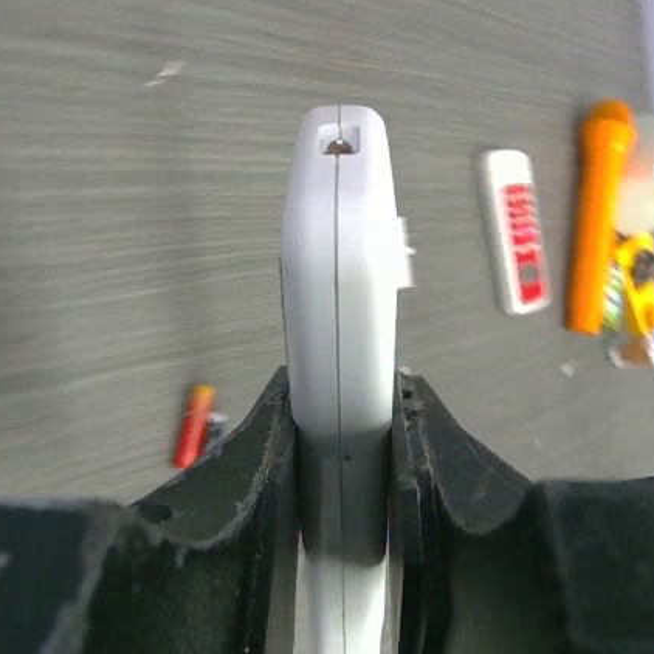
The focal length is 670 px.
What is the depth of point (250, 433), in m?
0.101
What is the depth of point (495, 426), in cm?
53.5
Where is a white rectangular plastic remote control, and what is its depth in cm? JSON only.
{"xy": [501, 163], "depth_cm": 54.5}
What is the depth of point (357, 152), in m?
0.104
